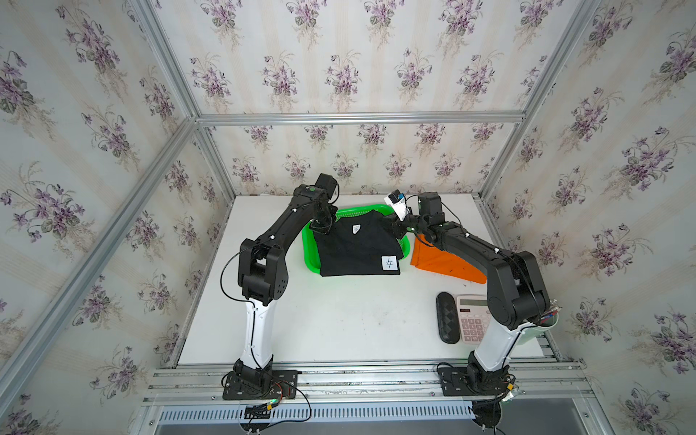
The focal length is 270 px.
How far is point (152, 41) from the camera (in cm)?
75.7
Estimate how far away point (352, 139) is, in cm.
107.3
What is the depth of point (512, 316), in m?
0.487
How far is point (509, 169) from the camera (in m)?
1.107
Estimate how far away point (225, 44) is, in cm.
80.6
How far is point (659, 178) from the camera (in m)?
0.596
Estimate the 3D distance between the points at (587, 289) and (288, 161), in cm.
112.2
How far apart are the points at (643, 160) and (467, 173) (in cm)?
59.2
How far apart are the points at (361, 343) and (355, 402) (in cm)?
17.2
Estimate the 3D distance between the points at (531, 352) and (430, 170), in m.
0.753
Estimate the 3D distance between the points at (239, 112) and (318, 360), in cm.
89.4
